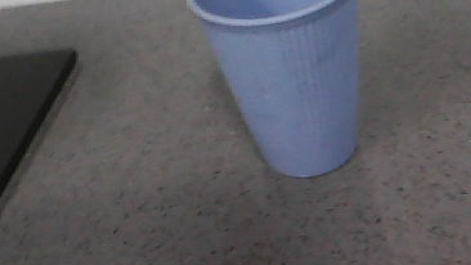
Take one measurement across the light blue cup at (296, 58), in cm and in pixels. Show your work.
Real span ≈ 6.7 cm
Endpoints: (218, 58), (357, 58)
Span in pixels = 357 − 218 = 139 px
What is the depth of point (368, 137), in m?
0.37
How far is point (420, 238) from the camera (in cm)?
30.9
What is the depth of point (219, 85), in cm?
43.9
